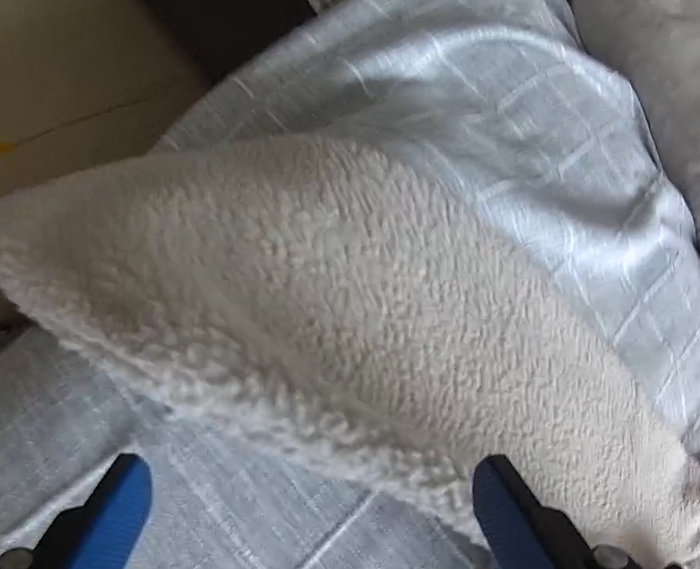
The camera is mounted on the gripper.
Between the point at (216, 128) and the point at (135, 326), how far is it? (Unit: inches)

7.5 inches.

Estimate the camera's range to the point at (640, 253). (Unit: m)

0.342 metres.

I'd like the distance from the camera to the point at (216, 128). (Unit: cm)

28.9 centimetres.

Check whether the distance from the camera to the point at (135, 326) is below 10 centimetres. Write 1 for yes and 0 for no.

0

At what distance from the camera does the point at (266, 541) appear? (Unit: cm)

14.0 centimetres.

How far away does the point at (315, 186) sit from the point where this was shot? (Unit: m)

0.196 metres.

